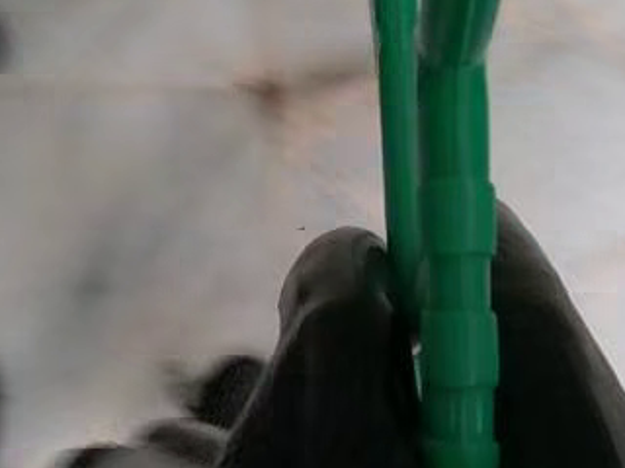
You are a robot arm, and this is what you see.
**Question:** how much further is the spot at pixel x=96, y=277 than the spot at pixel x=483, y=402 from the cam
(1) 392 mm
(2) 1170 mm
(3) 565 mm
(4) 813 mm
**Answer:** (3)

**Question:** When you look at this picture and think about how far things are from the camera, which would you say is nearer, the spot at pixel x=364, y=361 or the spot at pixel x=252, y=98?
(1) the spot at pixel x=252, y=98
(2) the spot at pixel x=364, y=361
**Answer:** (2)

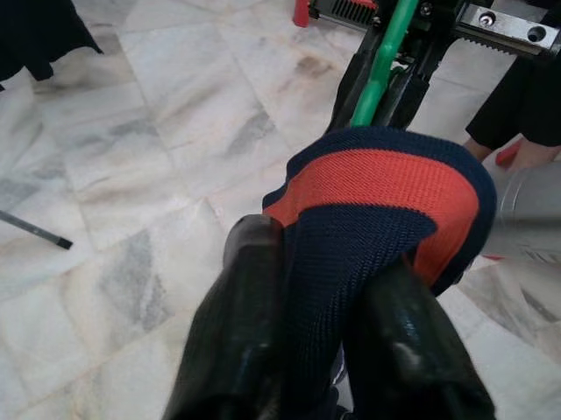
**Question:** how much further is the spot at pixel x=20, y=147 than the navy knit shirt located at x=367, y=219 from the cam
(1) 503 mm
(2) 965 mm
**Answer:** (2)

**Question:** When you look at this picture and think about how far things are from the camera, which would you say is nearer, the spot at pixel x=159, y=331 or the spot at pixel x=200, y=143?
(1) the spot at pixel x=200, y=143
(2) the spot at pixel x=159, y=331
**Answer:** (2)

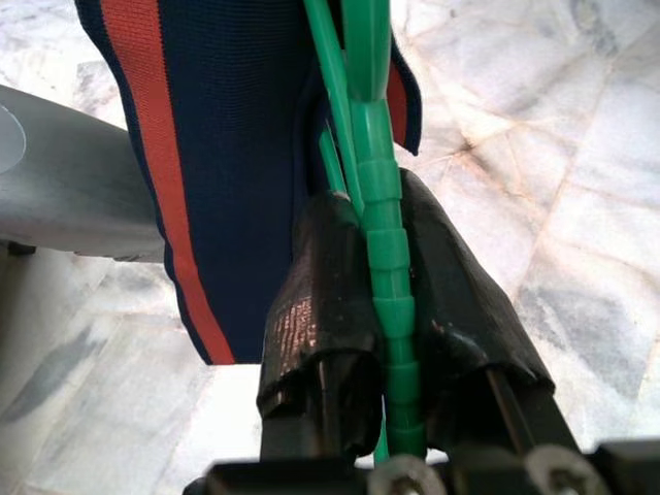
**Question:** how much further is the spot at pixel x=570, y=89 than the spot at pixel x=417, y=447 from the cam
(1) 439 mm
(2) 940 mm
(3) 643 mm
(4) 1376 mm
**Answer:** (2)

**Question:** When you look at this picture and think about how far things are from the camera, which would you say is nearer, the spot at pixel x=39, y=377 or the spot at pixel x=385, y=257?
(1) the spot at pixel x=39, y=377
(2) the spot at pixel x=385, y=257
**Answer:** (2)

